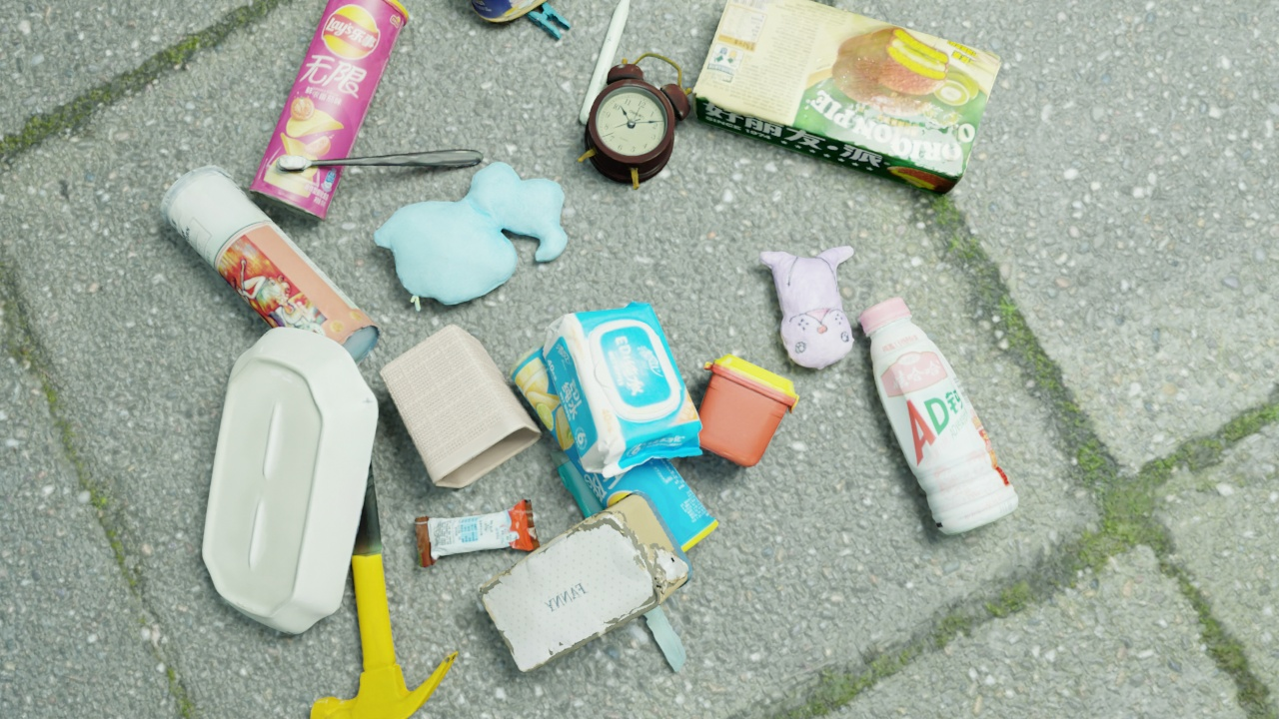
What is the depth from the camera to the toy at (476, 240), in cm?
82.3
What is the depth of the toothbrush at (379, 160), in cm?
81.8
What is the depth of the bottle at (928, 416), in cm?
76.2
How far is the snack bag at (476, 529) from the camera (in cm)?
79.9
